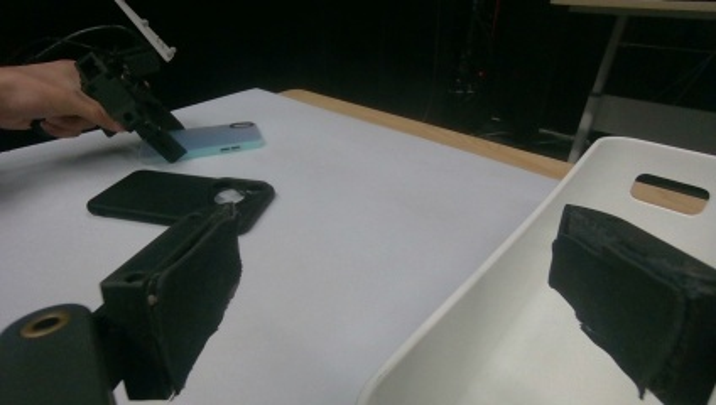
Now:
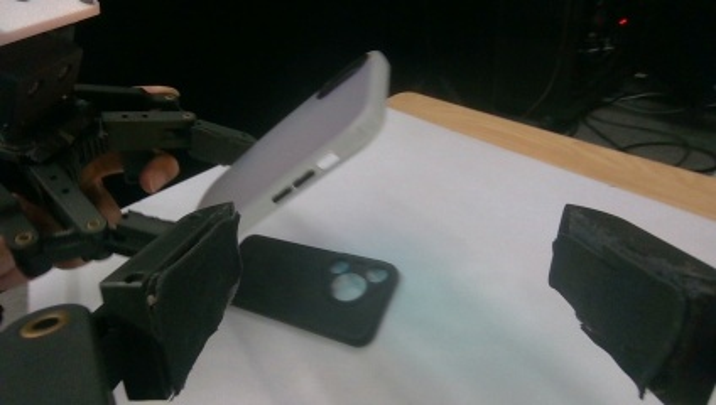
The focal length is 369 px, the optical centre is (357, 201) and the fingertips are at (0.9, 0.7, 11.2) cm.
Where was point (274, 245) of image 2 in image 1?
[162, 175]
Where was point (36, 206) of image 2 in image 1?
out of view
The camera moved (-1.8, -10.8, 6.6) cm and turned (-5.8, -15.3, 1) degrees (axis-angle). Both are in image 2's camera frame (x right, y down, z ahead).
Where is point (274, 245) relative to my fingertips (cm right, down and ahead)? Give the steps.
Match in image 1: (162, 175)
Lens distortion: small
With the camera's turn undone = (162, 175) rotated by (5.8, 15.3, -1) degrees = (273, 143)
Parallax in y = 143 - 245 = -102 px
Pixels from centre = 143 - 201 = -58 px
Depth = (focal length * move down - pixels from centre * move ahead) / parallax = (369 * (-10.8) - (-58) * 6.6) / (-102) = (-3985.2 - (-382.8)) / (-102) = -3602.4 / (-102) = 35.3 cm
Right of the camera = (x - centre x) * depth / focal length = (274 - 357) * 35.3 / 369 = -7.9 cm
Down from the camera = (y - centre y) * depth / focal length = (245 - 201) * 35.3 / 369 = 4.2 cm
From the fingertips = (right, down, depth) - fingertips = (-7.9, 4.2, 35.3) - (0.9, 0.7, 11.2) = (-8.8, 3.5, 24.1) cm
Would the fingertips close on that exact spot? no
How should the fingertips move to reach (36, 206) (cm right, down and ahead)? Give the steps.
Match in image 1: out of view, so can't triangulate
Depth by eye ≈ 16.3 cm
Right of the camera ≈ -14.4 cm
Down from the camera ≈ 0.2 cm
From the fingertips = (right, down, depth) - fingertips = (-14.4, 0.2, 16.3) - (0.9, 0.7, 11.2) = (-15.3, -0.5, 5.1) cm
Would the fingertips close on that exact spot? no
